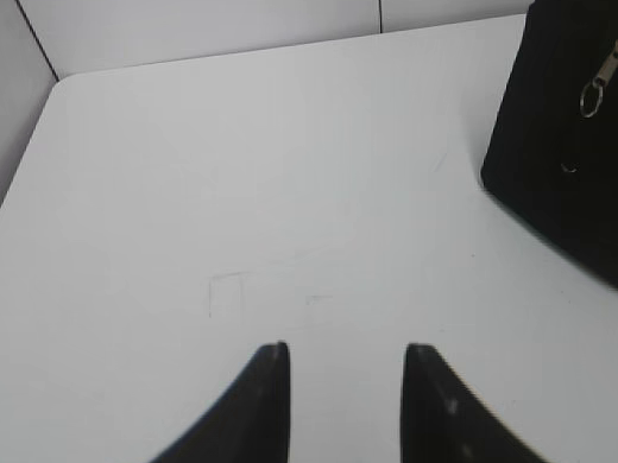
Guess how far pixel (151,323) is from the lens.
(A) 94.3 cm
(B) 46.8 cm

B

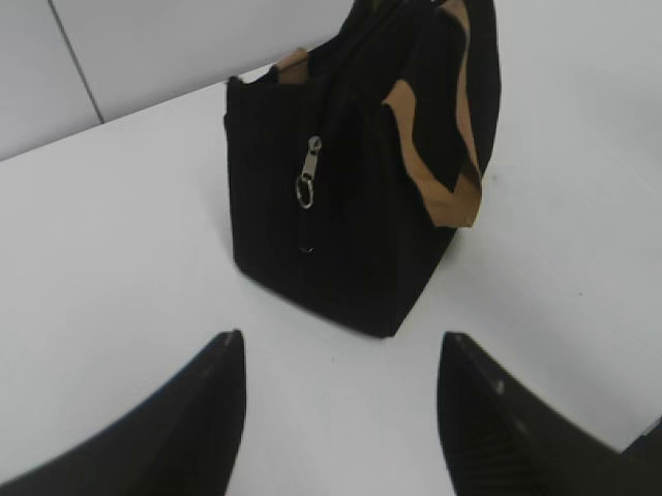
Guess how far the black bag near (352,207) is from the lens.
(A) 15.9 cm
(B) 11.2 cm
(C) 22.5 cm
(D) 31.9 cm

D

